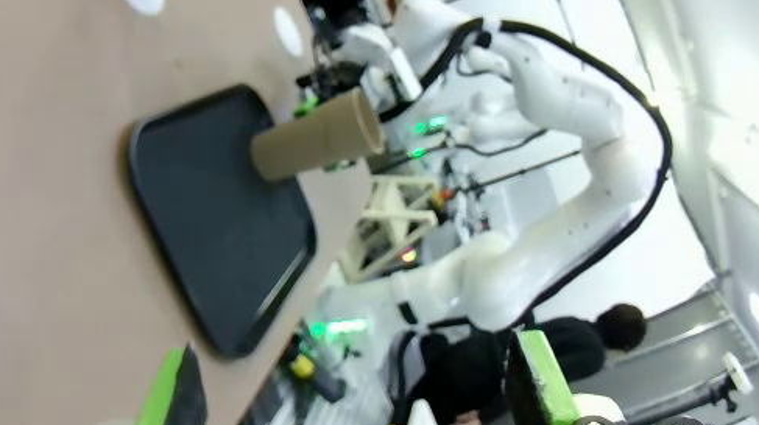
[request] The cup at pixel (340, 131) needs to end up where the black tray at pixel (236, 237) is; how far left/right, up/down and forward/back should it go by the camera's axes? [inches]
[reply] Left by 4.8in; down by 4.9in; back by 2.1in
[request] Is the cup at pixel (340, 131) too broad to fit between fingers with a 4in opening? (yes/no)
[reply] No
